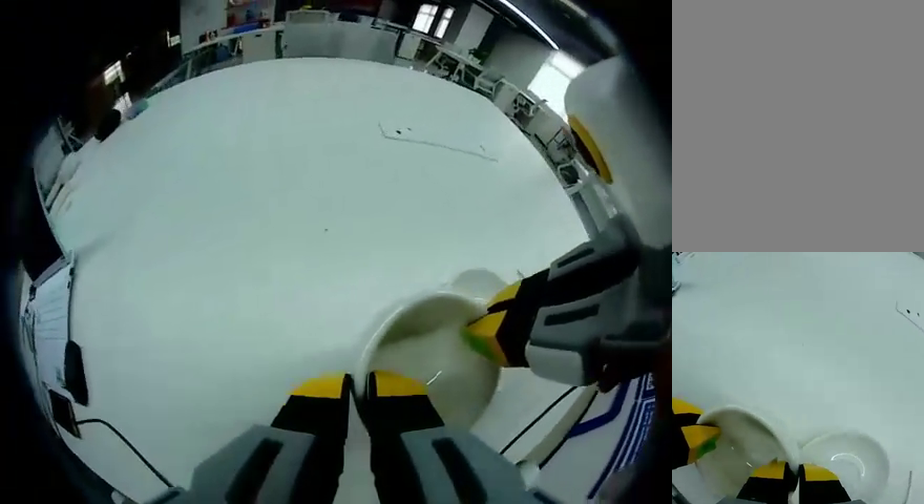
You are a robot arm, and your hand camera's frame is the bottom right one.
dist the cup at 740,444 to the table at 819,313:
229 millimeters
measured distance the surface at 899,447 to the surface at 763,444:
205 millimeters
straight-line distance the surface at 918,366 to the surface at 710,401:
366 millimeters
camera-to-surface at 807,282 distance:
264 millimeters
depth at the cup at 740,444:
121 millimeters
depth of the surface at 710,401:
211 millimeters
